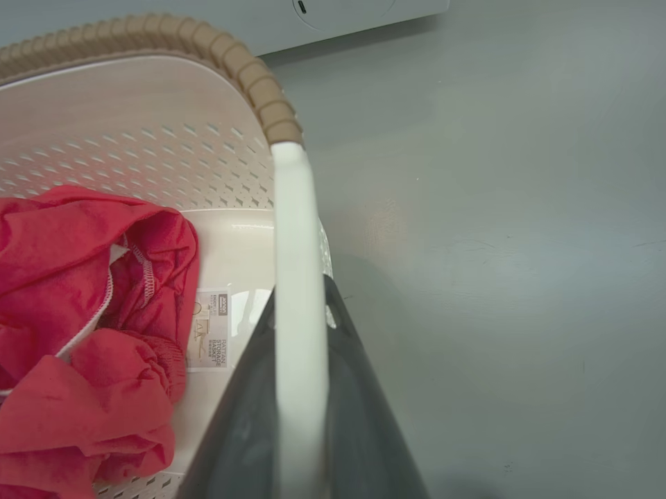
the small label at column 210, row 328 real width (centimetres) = 2.5
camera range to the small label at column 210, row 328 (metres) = 0.222
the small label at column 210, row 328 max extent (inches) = 1.9
